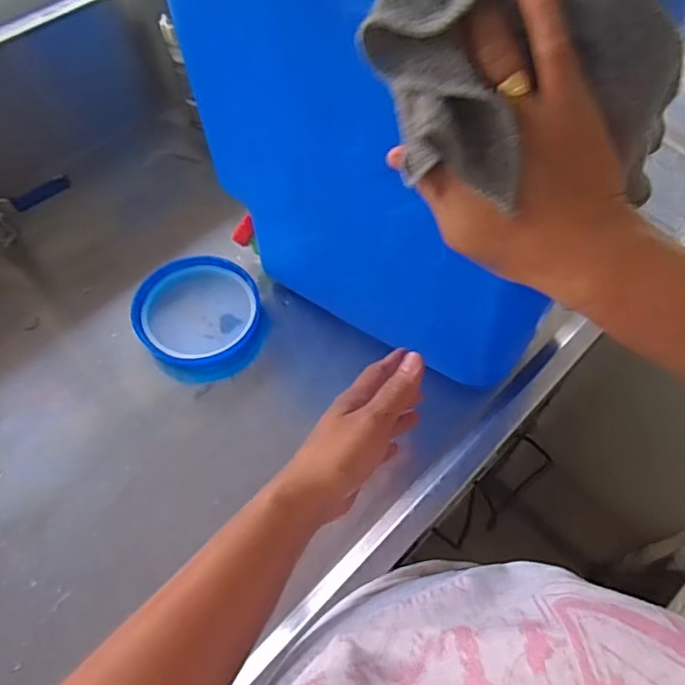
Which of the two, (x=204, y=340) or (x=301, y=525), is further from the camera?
(x=204, y=340)

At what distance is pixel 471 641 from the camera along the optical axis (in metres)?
0.24

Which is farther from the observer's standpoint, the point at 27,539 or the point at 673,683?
the point at 27,539

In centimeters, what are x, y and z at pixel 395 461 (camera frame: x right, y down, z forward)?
(5.3, 11.8, 56.3)

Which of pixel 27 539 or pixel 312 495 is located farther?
pixel 27 539

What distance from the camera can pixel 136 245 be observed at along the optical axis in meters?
0.74

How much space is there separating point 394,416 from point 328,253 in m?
0.21

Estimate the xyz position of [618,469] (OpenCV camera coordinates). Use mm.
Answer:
(481, 222, 960)

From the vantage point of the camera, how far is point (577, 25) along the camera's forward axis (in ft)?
0.83

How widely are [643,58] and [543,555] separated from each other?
125.7 cm

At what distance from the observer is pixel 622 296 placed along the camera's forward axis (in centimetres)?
26.9

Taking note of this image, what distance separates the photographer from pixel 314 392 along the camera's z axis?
23.03 inches

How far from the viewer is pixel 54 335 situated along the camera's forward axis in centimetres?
63.2

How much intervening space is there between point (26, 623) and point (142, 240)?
0.44 metres

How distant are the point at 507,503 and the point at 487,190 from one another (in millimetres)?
1175

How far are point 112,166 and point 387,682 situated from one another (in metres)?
0.65

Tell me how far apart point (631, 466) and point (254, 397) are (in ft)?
2.29

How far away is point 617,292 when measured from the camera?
269 mm

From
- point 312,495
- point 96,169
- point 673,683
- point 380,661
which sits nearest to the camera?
point 673,683

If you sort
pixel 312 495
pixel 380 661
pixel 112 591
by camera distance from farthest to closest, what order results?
1. pixel 112 591
2. pixel 312 495
3. pixel 380 661

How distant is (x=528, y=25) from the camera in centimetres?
25.6

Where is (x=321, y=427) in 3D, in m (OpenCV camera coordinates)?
(-0.013, 0.058, 0.395)

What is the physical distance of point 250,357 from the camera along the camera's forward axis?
607 millimetres
